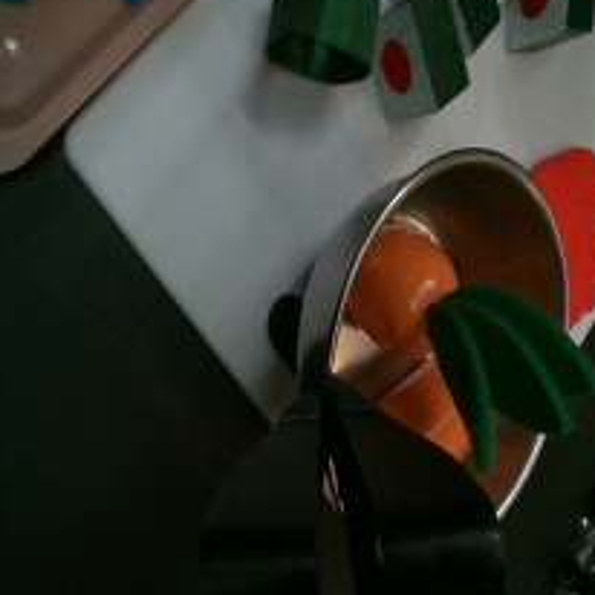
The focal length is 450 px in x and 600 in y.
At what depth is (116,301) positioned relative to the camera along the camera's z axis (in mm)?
203

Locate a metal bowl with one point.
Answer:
(515,194)

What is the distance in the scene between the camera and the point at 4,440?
0.193m

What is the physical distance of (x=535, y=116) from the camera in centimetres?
27.7

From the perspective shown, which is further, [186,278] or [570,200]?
[570,200]

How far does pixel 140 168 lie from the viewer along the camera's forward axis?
200 millimetres

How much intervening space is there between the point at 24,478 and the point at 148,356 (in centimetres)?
6.5

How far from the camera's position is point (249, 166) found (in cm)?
21.7

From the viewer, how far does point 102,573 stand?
21.4 centimetres

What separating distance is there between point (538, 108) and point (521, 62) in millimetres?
25

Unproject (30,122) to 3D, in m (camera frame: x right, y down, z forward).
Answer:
(-0.099, -0.049, 0.174)

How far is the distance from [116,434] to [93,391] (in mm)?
19

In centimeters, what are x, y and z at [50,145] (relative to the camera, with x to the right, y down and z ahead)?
(-9.9, -4.6, 18.8)

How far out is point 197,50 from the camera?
204mm

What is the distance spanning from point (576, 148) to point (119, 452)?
0.986 ft

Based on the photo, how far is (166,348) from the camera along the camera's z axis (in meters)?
0.213

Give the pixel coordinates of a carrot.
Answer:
[400,298]

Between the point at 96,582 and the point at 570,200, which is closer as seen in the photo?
the point at 96,582
